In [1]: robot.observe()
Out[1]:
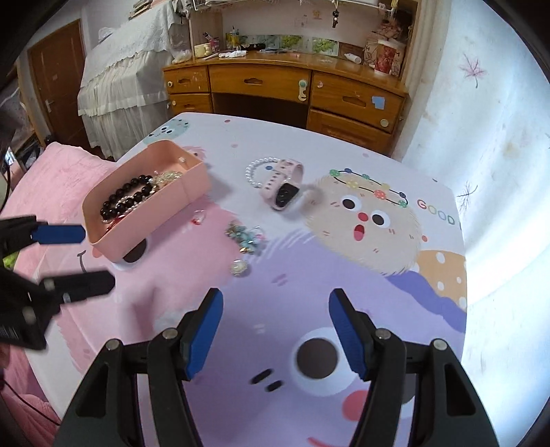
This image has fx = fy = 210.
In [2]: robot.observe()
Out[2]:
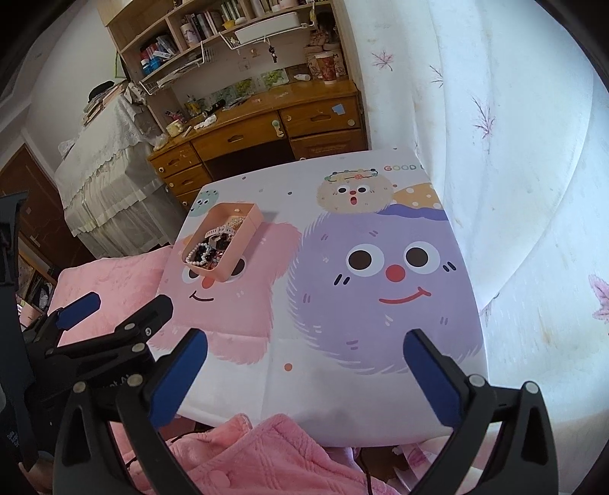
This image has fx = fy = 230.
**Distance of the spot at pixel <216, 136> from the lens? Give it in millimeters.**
957 mm

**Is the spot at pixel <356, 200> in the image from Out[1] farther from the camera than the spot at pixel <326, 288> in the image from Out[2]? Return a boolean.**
false

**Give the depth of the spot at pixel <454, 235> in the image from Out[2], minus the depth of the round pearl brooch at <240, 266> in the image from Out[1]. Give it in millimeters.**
154 mm

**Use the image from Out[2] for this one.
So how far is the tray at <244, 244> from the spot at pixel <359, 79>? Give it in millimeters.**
810 mm

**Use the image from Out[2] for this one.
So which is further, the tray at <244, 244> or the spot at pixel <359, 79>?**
the spot at pixel <359, 79>

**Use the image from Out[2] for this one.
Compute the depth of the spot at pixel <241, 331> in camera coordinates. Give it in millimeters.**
379 mm

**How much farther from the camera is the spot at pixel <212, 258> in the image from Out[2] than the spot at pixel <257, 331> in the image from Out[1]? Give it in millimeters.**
300 mm

